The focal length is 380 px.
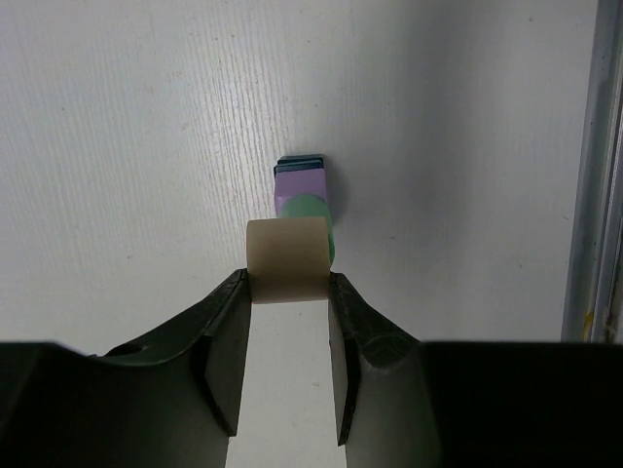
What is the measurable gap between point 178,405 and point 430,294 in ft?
0.87

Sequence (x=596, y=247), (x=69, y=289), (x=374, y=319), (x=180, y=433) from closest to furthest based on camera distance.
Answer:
(x=180, y=433)
(x=374, y=319)
(x=596, y=247)
(x=69, y=289)

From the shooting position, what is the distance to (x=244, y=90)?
0.866 ft

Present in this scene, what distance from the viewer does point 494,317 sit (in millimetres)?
304

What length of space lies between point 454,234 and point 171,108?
0.739 feet

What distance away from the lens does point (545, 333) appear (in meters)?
0.31

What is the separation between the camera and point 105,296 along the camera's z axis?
12.38 inches

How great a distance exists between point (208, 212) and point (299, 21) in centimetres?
14.6

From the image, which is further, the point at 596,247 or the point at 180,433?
the point at 596,247

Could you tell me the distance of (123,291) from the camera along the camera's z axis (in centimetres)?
31.2

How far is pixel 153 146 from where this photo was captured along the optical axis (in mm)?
278

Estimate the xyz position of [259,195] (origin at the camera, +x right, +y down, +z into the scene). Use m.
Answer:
(-0.033, -0.031, 0.285)

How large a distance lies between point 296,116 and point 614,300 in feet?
0.93

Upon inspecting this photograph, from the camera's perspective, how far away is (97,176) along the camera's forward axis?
0.29m

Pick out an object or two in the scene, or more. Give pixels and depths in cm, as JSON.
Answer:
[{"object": "cream block", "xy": [286, 258], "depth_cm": 14.0}, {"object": "wood block tower", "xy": [301, 183], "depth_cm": 22.5}, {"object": "metal rail", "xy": [596, 195], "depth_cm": 27.3}]

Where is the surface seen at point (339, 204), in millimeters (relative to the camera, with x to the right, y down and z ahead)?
(26, -25, 284)

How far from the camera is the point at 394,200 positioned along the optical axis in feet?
0.92

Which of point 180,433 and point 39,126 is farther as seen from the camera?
point 39,126
